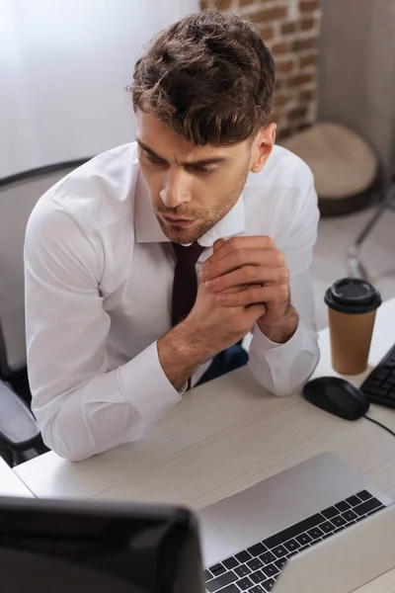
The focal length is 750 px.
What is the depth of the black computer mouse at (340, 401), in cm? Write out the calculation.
Edge pixels: (307, 382), (367, 411)
Real size ≈ 10.8 cm
Size in the image = √((367 - 307)² + (411 - 382)²) = 67 px
Depth = focal length × real size / size in the image = 750 × 10.8 / 67 = 120.9 cm
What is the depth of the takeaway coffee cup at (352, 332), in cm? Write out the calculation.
Edge pixels: (349, 277), (360, 373)
Real size ≈ 16.5 cm
Size in the image = √((360 - 349)² + (373 - 277)²) = 97 px
Depth = focal length × real size / size in the image = 750 × 16.5 / 97 = 127.6 cm
